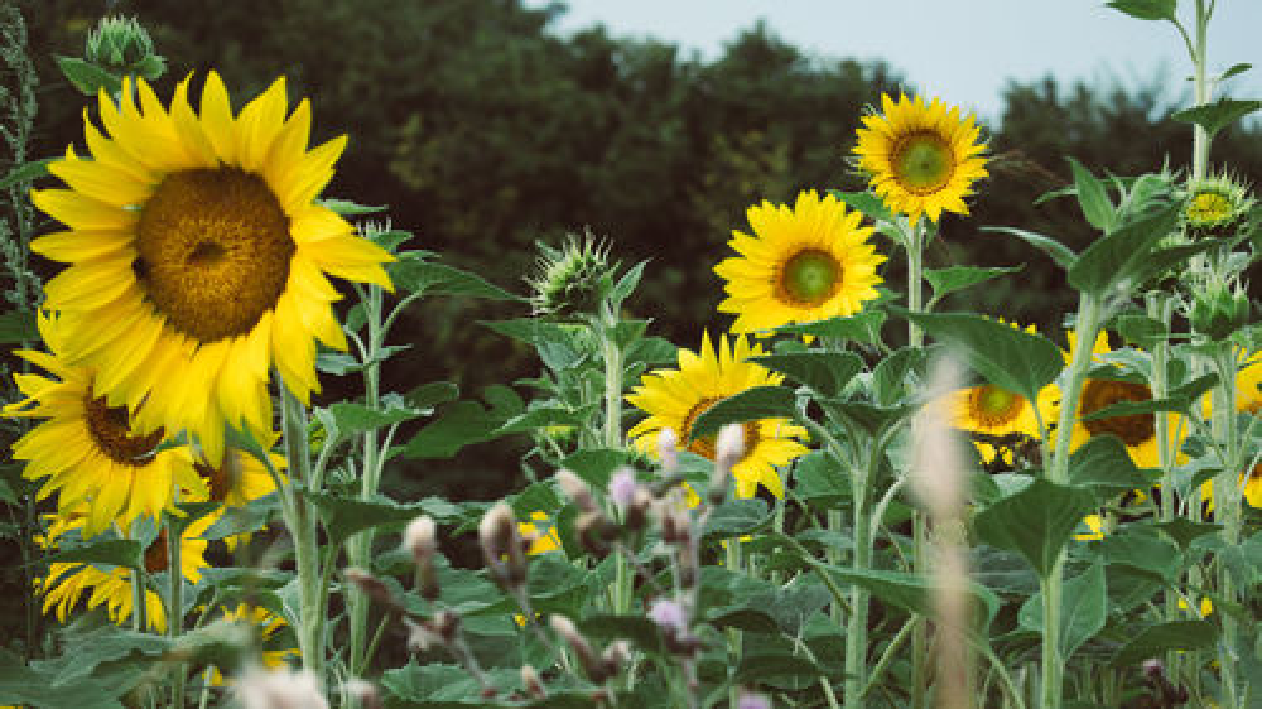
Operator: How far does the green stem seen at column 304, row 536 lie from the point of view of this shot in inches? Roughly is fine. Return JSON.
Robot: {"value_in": 40}
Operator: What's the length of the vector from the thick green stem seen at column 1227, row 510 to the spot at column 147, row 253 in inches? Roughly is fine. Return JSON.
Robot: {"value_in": 28}
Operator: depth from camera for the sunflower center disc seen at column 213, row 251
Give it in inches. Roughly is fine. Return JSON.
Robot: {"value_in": 43}
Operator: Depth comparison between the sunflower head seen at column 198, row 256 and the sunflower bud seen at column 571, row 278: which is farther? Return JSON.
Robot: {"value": "sunflower bud"}
